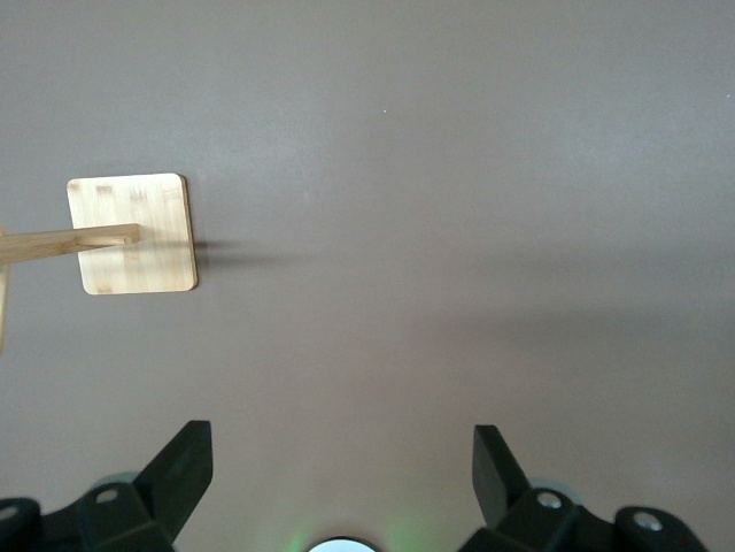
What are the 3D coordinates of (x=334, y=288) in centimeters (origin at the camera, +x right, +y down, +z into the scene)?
(-5.0, 1.0, 62.0)

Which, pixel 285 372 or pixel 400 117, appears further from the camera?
pixel 285 372

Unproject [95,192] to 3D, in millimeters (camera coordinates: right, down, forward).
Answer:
(-373, -119, 598)

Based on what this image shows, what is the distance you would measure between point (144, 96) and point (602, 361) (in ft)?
2.372

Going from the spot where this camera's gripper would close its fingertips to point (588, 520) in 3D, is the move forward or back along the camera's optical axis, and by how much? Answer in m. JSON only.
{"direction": "back", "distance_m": 0.059}

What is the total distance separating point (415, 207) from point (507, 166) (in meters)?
0.131

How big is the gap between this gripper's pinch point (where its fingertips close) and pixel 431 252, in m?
0.463

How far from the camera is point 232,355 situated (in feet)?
2.113

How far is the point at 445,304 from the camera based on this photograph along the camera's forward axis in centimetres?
62.0

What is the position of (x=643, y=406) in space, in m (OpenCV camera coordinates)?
(0.394, 0.181, 0.638)

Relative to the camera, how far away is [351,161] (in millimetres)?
588

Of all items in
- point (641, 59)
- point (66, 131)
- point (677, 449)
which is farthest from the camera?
point (677, 449)

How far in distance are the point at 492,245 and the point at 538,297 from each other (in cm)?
9.8

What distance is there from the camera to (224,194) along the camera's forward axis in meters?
0.602

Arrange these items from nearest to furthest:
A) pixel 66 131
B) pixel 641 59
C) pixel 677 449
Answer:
pixel 641 59, pixel 66 131, pixel 677 449

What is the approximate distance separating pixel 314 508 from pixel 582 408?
0.432 meters

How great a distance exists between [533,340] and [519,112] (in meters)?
0.309

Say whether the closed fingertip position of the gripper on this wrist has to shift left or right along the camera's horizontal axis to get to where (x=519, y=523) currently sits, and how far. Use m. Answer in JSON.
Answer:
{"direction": "right", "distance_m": 0.043}

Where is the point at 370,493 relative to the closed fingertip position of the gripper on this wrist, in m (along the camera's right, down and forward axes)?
(0.009, 0.263, 0.514)

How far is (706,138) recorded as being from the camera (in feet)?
1.866

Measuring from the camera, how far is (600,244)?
59.8cm

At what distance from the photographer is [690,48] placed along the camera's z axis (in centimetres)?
55.0

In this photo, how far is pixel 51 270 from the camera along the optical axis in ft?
2.064

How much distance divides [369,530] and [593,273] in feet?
1.676

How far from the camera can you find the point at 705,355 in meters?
0.621

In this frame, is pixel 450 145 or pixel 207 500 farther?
pixel 207 500
